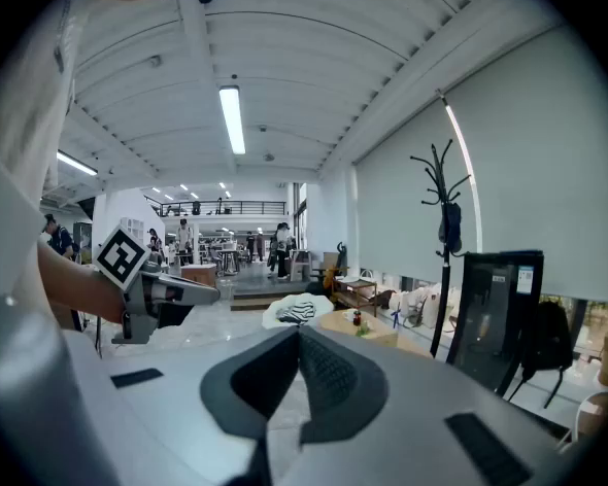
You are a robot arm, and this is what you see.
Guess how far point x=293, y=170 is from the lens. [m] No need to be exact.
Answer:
approximately 3.41 meters
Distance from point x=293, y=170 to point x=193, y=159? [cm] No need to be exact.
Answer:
approximately 212 centimeters
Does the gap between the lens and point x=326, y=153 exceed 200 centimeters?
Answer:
yes
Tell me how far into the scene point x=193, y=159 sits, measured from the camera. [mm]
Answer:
approximately 2446 millimeters
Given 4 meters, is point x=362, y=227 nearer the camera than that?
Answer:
yes
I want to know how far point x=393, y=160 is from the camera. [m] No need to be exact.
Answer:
approximately 1.63 meters
